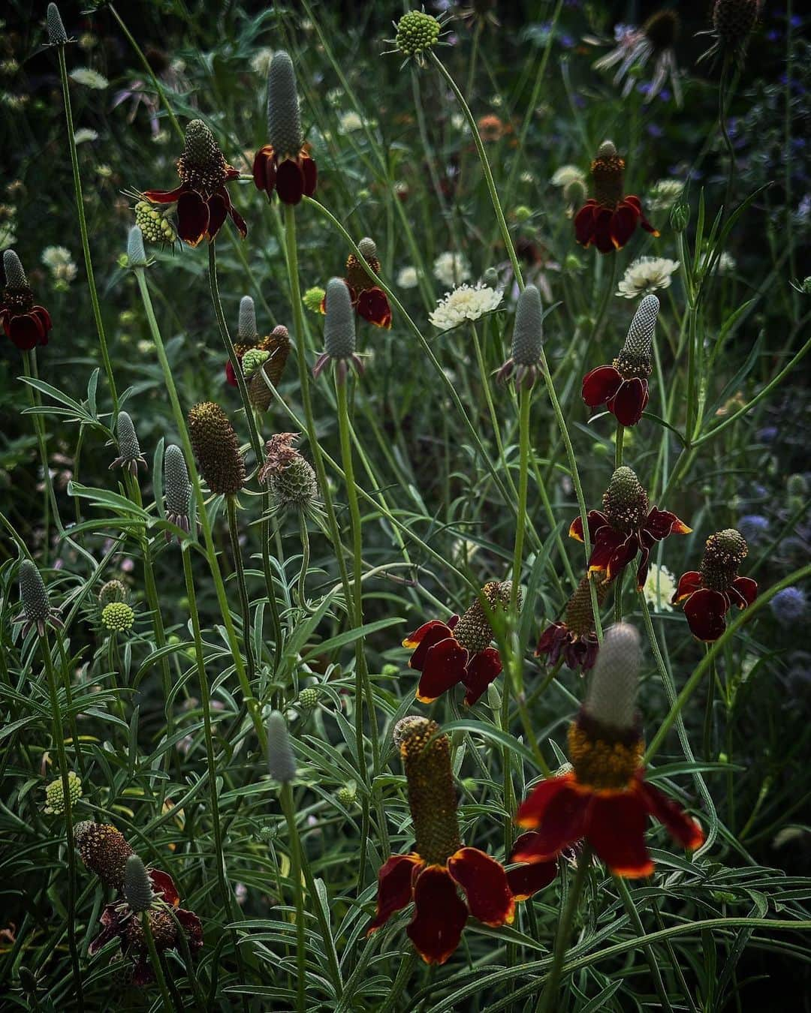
Let me check the distance from the spot at (206,217) to the prairie coneflower at (603,777). Measure in millimeters. Roughly is fine.

204 millimeters.

Depth order question: does the spot at (16,311) come after the gray-green cone at (283,107) going away from the camera? Return a boolean.

True

Find the depth of the prairie coneflower at (603,777). Measure in millimeters. Roughly is fine.

267 millimeters.

How far is the slender stem at (84,231) from where the picture was taken? Measure in millimeters. Roughly is fine.

387 millimeters.

Is the spot at (206,217) nearer the camera than the spot at (425,799) is? Return a boolean.

False

What's the camera's distance to the spot at (288,159)? Measure in millimeters. Roughly is fine.

321 millimeters.

If I'm looking through this camera, how far away is the brown seed cone at (216,449)? Measure in millimeters. Roughly is fine.

344 millimeters.

